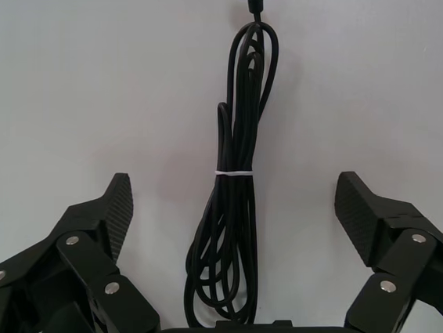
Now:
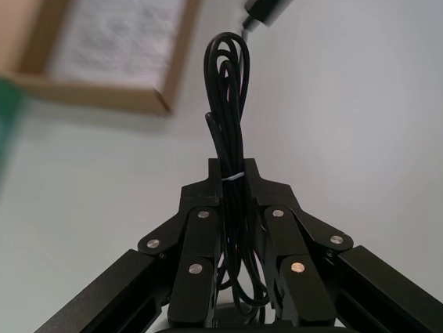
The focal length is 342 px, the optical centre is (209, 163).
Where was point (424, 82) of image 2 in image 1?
out of view
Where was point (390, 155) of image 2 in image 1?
out of view
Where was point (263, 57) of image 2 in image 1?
out of view
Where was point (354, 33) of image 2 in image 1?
out of view
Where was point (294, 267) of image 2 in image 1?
on the gripper
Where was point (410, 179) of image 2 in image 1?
out of view
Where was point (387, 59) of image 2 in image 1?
out of view
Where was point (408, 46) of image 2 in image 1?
out of view
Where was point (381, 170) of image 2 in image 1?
out of view
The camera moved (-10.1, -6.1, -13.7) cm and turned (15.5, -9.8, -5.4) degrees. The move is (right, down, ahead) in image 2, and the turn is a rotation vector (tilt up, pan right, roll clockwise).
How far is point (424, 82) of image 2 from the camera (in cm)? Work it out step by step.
In image 1: out of view, so can't triangulate
Depth by eye ≈ 31.7 cm
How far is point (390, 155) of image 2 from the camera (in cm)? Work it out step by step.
In image 1: out of view, so can't triangulate
Depth by eye ≈ 30.8 cm
